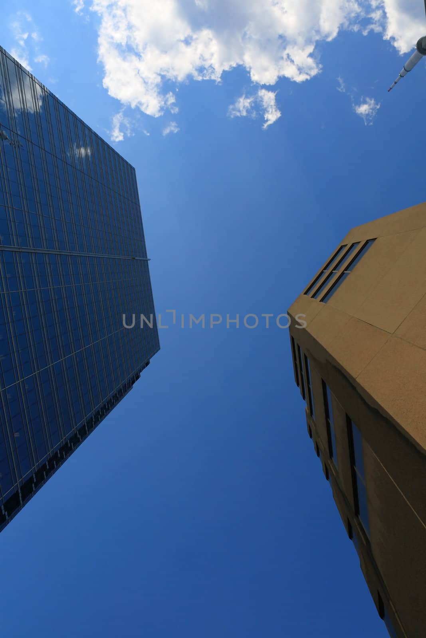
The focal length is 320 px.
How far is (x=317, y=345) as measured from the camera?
15852 mm

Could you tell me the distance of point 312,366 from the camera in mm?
19047

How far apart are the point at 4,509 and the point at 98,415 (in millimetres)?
25742

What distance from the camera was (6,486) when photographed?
32250 millimetres

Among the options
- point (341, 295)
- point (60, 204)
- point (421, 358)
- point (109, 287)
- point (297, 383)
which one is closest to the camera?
point (421, 358)

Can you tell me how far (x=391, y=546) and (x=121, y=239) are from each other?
247 feet

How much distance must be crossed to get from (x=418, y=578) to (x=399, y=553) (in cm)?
118

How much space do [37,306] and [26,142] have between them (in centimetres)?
2080

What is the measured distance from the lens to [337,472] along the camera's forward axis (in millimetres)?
17594

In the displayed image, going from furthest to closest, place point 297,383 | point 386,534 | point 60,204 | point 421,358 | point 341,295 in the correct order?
point 60,204 > point 297,383 > point 341,295 > point 386,534 > point 421,358

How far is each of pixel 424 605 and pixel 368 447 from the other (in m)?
4.06

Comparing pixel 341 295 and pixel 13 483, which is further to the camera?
pixel 13 483

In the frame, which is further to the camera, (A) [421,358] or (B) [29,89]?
(B) [29,89]

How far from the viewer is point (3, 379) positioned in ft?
111

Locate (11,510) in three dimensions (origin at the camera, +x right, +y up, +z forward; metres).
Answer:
(-20.85, -19.83, 33.34)

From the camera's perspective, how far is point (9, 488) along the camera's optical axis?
32.6 meters

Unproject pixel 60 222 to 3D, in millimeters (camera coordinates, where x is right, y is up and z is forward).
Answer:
(-23429, 14873, 49438)

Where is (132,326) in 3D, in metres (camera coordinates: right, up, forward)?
(-18.98, -1.83, 75.75)

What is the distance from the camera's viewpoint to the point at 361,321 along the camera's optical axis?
41.2ft

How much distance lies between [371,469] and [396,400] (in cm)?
427

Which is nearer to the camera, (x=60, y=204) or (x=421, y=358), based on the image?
(x=421, y=358)

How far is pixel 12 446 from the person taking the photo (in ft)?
111

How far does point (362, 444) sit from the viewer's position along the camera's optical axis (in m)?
11.9
